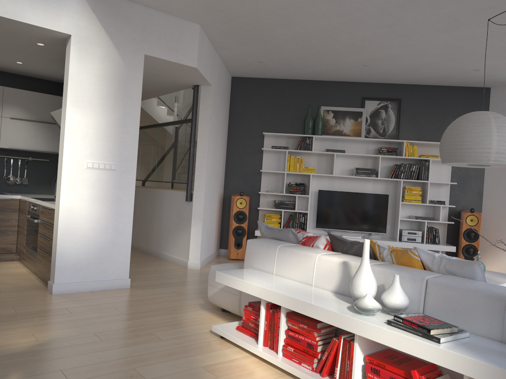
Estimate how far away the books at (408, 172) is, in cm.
685.5
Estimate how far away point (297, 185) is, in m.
7.053
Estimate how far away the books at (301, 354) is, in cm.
277.7
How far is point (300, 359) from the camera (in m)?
2.758
